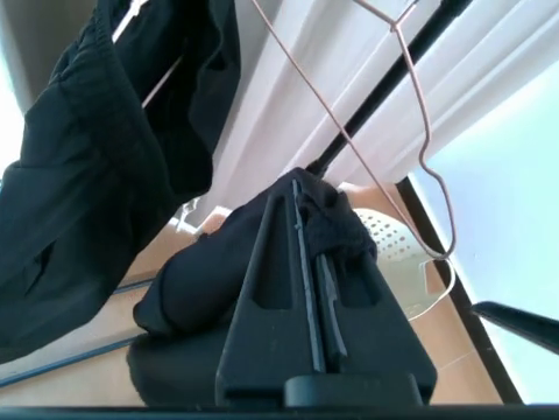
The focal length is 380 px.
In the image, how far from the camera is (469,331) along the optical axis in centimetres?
157.9

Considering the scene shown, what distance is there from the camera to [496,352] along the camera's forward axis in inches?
59.23

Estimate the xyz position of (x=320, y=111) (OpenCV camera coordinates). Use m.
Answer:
(0.099, -0.239, 0.915)

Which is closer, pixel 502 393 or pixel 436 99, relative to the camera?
pixel 436 99

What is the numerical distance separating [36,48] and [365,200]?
139.0cm

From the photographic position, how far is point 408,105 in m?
1.038

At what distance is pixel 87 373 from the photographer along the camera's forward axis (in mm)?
1043

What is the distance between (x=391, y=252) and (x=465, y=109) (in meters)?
0.536

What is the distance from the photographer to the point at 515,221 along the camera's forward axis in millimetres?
1316

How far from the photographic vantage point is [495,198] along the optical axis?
136.0cm

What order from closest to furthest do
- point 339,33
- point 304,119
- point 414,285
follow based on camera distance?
point 339,33, point 304,119, point 414,285

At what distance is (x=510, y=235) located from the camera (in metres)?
1.340

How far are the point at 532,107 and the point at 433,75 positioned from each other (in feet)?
1.600

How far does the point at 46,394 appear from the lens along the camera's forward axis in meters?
0.990

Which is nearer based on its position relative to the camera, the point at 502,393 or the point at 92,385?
the point at 92,385

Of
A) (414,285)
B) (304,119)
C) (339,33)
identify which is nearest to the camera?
(339,33)

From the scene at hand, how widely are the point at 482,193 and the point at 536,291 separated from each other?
380 mm

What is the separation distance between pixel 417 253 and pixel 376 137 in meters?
0.424

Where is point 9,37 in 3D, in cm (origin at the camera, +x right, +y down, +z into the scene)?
(-31.7, -20.2, 43.6)

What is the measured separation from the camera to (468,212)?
57.70 inches

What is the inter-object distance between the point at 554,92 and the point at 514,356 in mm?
971

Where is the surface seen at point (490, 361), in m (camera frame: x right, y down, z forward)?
(0.845, 0.603, 1.517)

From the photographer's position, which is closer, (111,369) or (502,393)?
(111,369)
